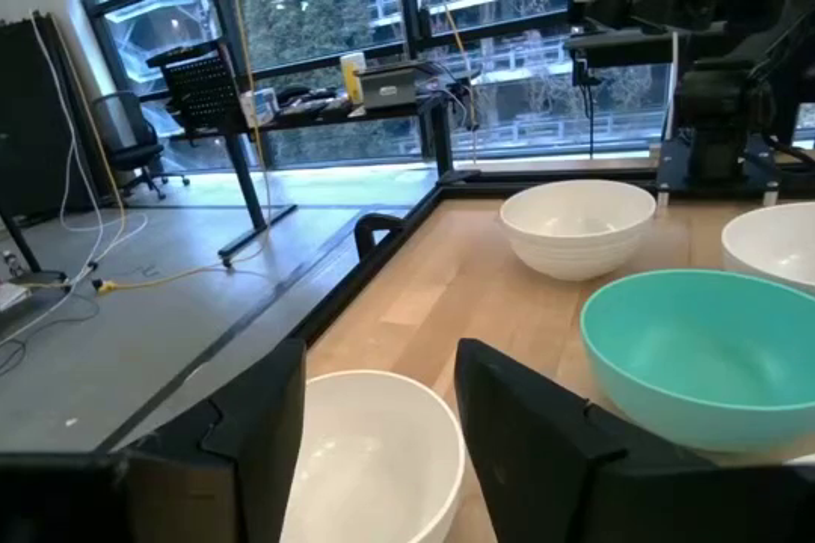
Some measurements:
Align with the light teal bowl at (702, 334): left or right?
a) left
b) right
b
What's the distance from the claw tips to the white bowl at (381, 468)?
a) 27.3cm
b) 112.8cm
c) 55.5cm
a
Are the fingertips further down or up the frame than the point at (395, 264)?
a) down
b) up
a
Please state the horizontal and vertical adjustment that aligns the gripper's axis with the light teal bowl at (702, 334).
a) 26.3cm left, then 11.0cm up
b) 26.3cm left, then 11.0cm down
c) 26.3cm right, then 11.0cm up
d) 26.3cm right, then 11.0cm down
d
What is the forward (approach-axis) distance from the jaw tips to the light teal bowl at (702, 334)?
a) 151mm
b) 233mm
b
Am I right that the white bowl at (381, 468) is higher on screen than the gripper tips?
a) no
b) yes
a
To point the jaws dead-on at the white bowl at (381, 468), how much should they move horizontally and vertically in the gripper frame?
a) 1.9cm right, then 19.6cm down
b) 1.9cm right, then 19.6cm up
a
